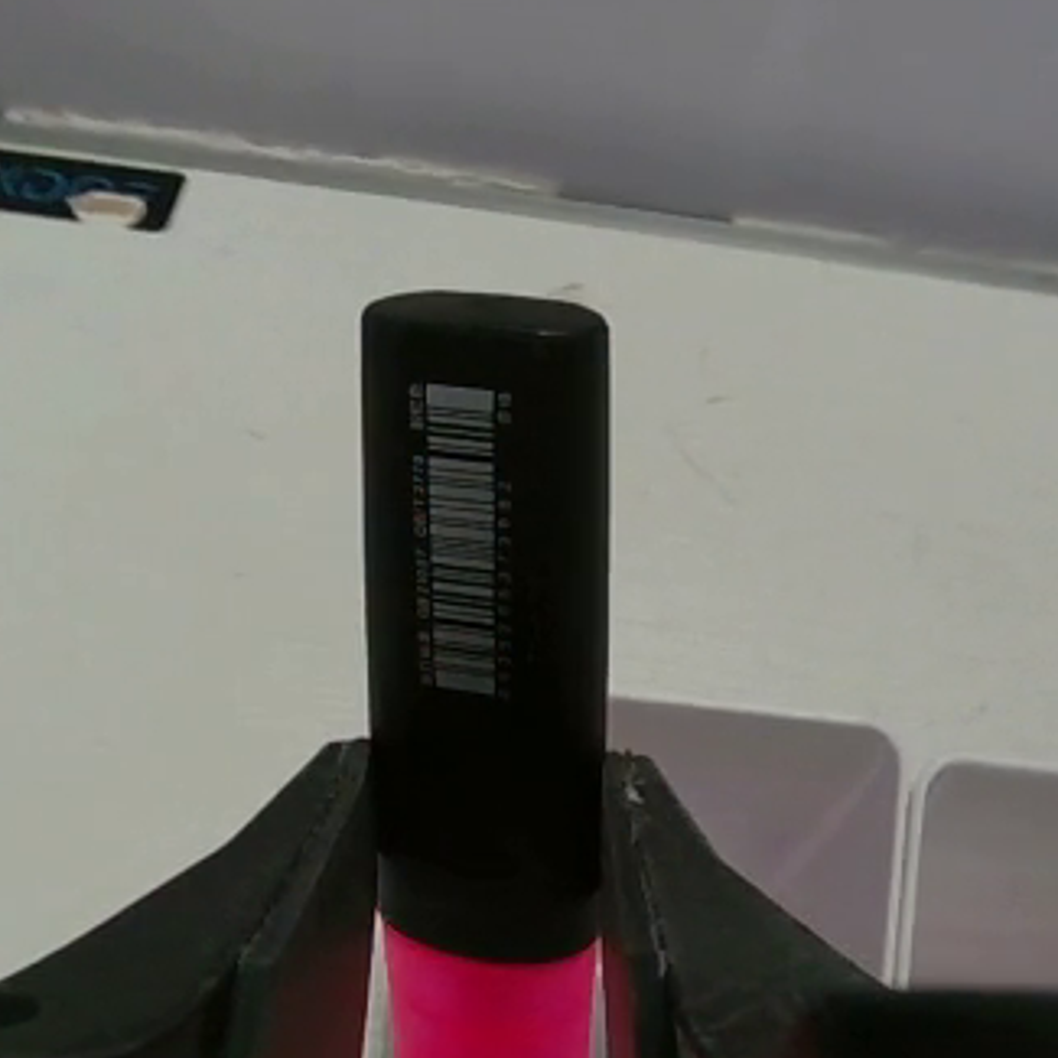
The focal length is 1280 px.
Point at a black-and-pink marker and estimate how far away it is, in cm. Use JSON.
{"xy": [480, 382], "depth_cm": 11.6}
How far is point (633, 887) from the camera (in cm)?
10.2
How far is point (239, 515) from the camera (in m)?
0.426
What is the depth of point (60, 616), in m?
0.402
